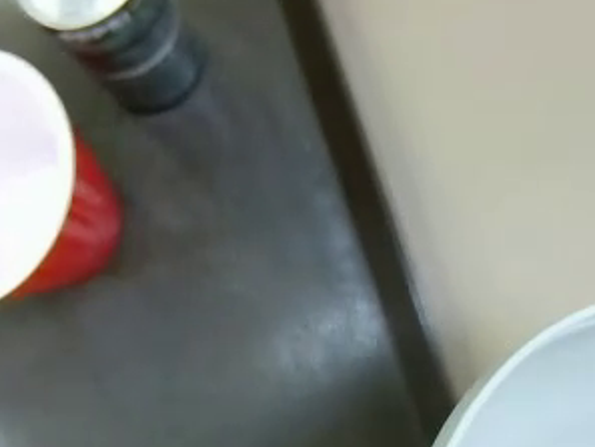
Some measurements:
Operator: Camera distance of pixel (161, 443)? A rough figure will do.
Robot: 34 centimeters
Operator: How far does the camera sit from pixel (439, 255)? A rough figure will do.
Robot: 34 centimeters
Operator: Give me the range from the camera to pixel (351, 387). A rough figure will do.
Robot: 33 centimeters
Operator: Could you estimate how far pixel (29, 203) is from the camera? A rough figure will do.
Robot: 25 centimeters
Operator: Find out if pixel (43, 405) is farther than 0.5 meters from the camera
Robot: no
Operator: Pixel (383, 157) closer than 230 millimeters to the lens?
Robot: no
